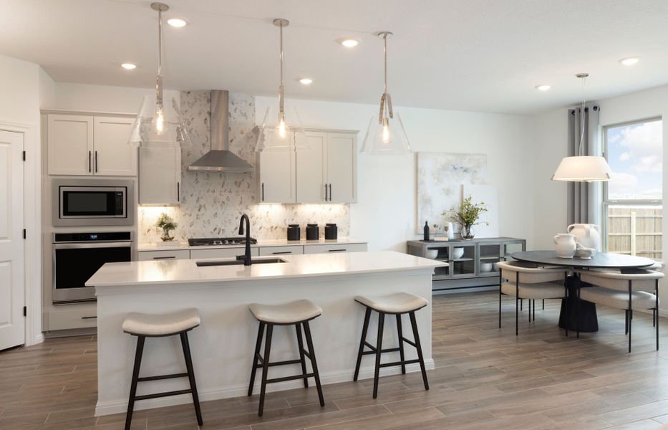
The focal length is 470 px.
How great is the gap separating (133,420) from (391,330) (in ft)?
6.28

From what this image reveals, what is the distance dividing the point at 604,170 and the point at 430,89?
213 centimetres

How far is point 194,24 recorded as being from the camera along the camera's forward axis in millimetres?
3605

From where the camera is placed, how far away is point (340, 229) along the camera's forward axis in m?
6.49

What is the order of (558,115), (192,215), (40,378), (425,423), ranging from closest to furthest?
(425,423)
(40,378)
(192,215)
(558,115)

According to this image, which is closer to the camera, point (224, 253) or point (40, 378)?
point (40, 378)

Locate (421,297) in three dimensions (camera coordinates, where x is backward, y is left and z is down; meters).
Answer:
(-3.79, -0.70, 0.66)

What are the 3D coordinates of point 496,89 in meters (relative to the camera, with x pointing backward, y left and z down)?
(-5.78, -2.00, -1.54)

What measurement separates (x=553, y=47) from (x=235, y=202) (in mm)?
3910

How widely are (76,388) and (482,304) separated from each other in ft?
15.4

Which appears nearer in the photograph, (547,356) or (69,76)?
(547,356)

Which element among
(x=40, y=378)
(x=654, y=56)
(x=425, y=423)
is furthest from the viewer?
(x=654, y=56)

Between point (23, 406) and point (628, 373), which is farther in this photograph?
point (628, 373)

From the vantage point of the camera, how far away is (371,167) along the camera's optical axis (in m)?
6.69

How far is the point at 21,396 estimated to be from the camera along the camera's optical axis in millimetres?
3311

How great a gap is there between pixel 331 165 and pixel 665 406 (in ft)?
13.6

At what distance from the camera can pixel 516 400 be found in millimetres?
3230

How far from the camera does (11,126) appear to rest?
4422 mm

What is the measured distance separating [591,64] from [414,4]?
2471mm

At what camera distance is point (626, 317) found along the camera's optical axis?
15.7 ft

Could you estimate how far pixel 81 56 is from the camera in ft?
14.4

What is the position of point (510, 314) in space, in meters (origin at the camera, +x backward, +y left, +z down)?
(-5.58, -2.09, 1.19)

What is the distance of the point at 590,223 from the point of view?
21.1 feet
